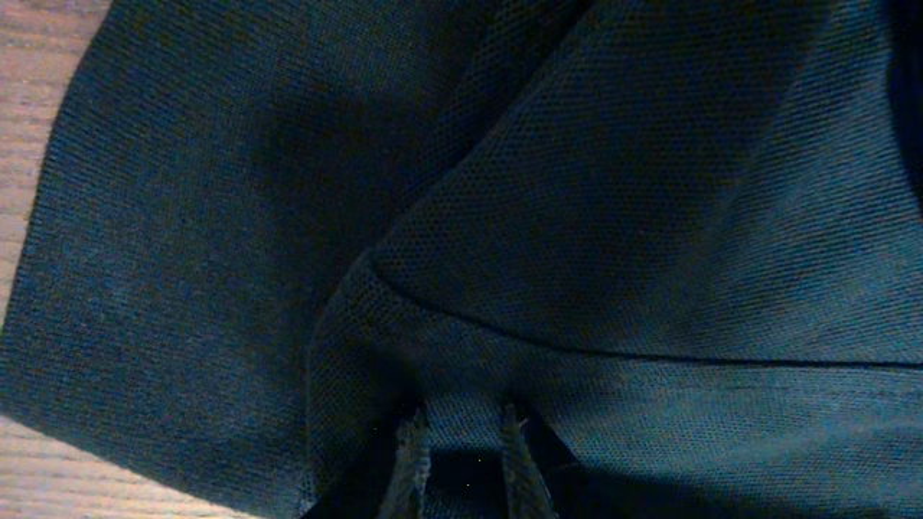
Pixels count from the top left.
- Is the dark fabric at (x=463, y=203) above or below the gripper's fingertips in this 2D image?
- above
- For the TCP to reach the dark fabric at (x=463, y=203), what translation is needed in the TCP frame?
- right by 0.1 centimeters, up by 4.3 centimeters, forward by 1.3 centimeters
